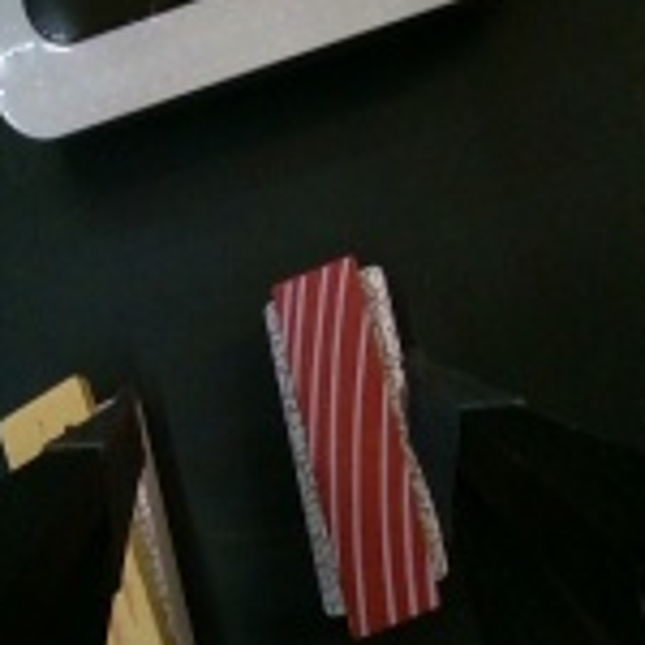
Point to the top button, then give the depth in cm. I don't see the top button anywhere in the frame.
